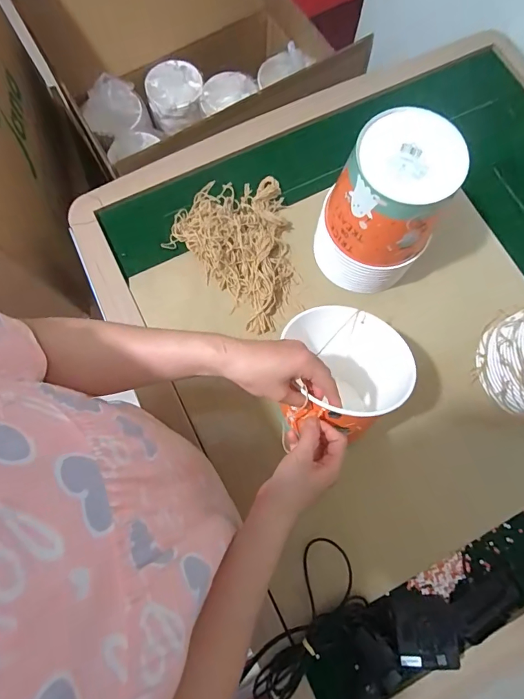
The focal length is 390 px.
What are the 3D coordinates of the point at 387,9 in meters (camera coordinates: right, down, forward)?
(0.335, -0.911, 1.057)

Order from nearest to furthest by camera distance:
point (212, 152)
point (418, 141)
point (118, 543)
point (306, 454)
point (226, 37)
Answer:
point (118, 543), point (306, 454), point (418, 141), point (212, 152), point (226, 37)

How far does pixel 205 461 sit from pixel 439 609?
1.218ft

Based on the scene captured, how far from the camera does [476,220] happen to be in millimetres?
679

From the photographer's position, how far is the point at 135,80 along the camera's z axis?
45.56 inches

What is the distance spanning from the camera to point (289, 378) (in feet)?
1.313

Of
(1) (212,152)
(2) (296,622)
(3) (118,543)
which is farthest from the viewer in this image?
(1) (212,152)

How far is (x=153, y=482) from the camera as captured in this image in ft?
1.142

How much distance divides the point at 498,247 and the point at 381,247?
281mm

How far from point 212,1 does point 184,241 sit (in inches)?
37.24

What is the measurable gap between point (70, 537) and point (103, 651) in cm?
6.6

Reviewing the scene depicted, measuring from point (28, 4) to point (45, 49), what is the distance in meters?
0.130

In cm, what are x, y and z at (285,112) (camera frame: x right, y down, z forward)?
(4.3, -44.3, 73.9)

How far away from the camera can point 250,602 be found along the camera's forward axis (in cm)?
35.3

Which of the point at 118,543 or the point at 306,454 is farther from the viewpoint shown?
the point at 306,454

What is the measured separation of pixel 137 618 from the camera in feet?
0.816

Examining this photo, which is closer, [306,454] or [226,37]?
[306,454]

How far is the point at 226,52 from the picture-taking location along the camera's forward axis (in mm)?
1258

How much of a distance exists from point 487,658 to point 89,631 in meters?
0.556

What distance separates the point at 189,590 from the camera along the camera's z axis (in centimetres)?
30.0

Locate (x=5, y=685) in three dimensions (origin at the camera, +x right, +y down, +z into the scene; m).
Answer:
(-0.116, 0.152, 0.178)

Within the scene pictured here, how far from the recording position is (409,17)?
102.9 cm

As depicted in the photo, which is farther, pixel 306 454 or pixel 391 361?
pixel 391 361
